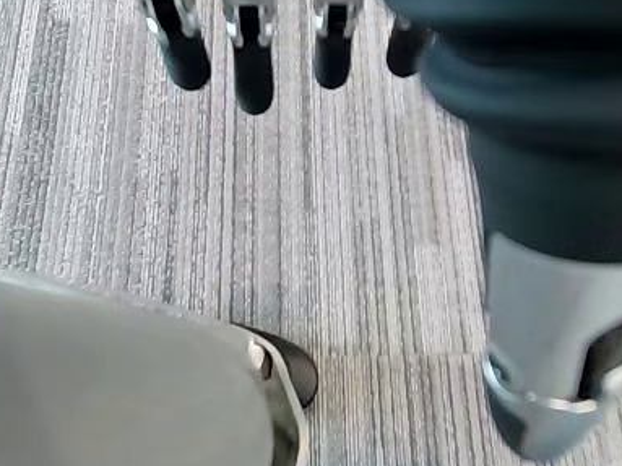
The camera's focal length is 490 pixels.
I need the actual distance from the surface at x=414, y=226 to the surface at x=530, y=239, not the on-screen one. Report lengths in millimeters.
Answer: About 465 mm, straight-line.
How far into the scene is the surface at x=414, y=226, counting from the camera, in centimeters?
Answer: It's roughly 51.8 cm from the lens.
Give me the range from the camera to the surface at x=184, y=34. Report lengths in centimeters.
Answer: It's roughly 14.9 cm from the lens.
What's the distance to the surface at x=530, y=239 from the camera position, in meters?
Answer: Roughly 0.061 m from the viewpoint.
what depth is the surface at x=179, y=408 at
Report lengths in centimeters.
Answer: About 15.1 cm.
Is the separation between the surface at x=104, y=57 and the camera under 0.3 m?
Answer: no
